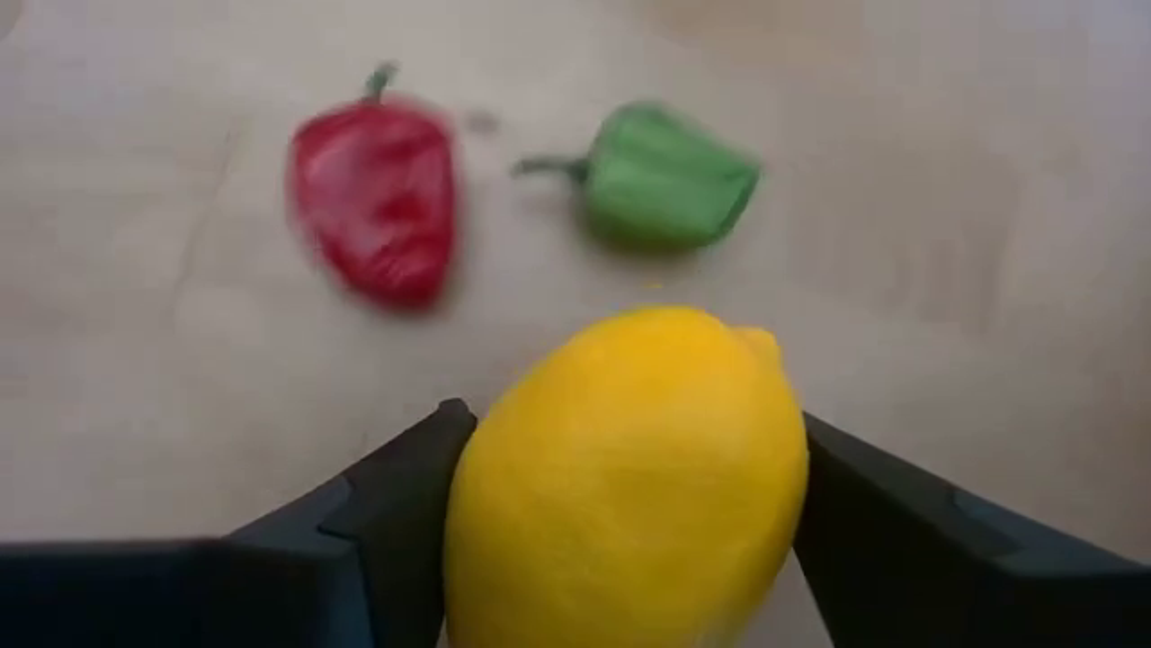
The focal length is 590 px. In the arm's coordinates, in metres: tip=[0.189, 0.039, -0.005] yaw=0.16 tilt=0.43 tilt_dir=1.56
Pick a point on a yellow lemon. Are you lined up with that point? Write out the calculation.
Yellow lemon: pixel (628, 485)
Spot straight below the gripper: (636, 426)
Gap right in the picture ≈ -0.007 m
Gap up in the picture ≈ -0.004 m
Picture right, in the arm's axes = (cos(yaw), sin(yaw)) = (cos(0.16), sin(0.16)) = (0.987, 0.159)
Picture up, in the arm's axes = (-sin(yaw), cos(yaw)) = (-0.159, 0.987)
Move = gap right * picture right + gap up * picture up = -0.007 * (0.987, 0.159) + (-0.004) * (-0.159, 0.987) = (-0.006, -0.005) m
Target = tip + move = (0.189, 0.039) + (-0.006, -0.005) = (0.183, 0.034) m
Distance to move = sqrt((-0.006)^2 + (-0.005)^2) = 0.008 m
Lined up (within 0.02 m)? 0.008 < 0.02, so yes
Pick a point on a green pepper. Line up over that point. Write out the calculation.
Green pepper: pixel (660, 173)
Spot straight below the gripper: (636, 426)
Gap right in the picture ≈ 0.003 m
Gap up in the picture ≈ 0.045 m
Picture right, in the arm's axes = (cos(yaw), sin(yaw)) = (cos(0.16), sin(0.16)) = (0.987, 0.159)
Picture up, in the arm's axes = (-sin(yaw), cos(yaw)) = (-0.159, 0.987)
Move = gap right * picture right + gap up * picture up = 0.003 * (0.987, 0.159) + 0.045 * (-0.159, 0.987) = (-0.004, 0.045) m
Target = tip + move = (0.189, 0.039) + (-0.004, 0.045) = (0.185, 0.084) m
Distance to move = sqrt((-0.004)^2 + 0.045^2) = 0.045 m
Lined up already (within 0.02 m)? 0.045 >= 0.02, so no
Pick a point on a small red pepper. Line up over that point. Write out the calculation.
Small red pepper: pixel (374, 195)
Spot straight below the gripper: (636, 426)
Gap right in the picture ≈ -0.046 m
Gap up in the picture ≈ 0.040 m
Picture right, in the arm's axes = (cos(yaw), sin(yaw)) = (cos(0.16), sin(0.16)) = (0.987, 0.159)
Picture up, in the arm's axes = (-sin(yaw), cos(yaw)) = (-0.159, 0.987)
Move = gap right * picture right + gap up * picture up = -0.046 * (0.987, 0.159) + 0.040 * (-0.159, 0.987) = (-0.052, 0.032) m
Target = tip + move = (0.189, 0.039) + (-0.052, 0.032) = (0.137, 0.071) m
Distance to move = sqrt((-0.052)^2 + 0.032^2) = 0.061 m
Lined up already (within 0.02 m)? 0.061 >= 0.02, so no
